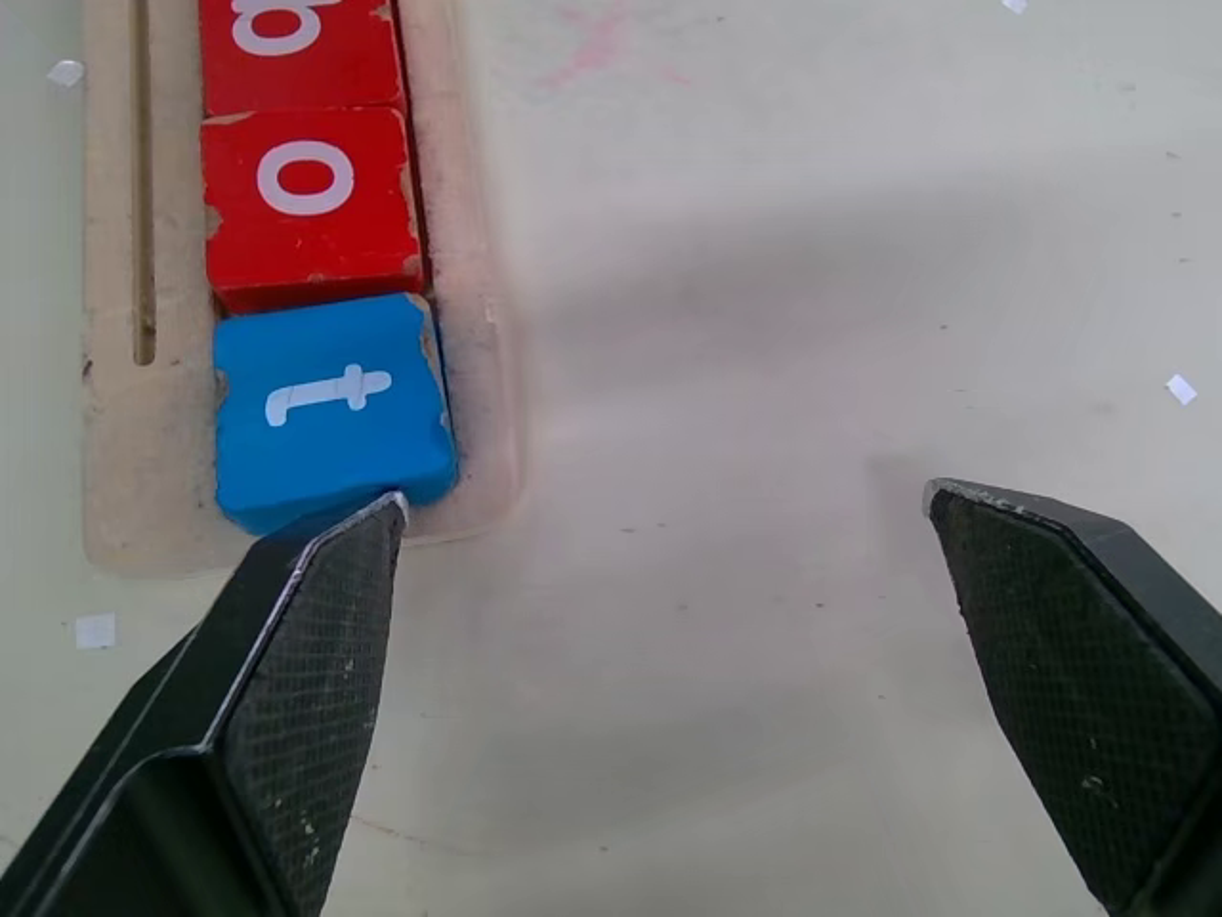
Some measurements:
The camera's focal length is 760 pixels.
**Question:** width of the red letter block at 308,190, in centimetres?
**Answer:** 3.1 centimetres

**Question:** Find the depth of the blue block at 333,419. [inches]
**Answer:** 4.2 inches

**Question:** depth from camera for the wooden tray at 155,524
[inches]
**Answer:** 4.1 inches

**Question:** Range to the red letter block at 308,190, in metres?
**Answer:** 0.117 metres

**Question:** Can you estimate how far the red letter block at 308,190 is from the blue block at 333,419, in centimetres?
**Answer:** 3.9 centimetres

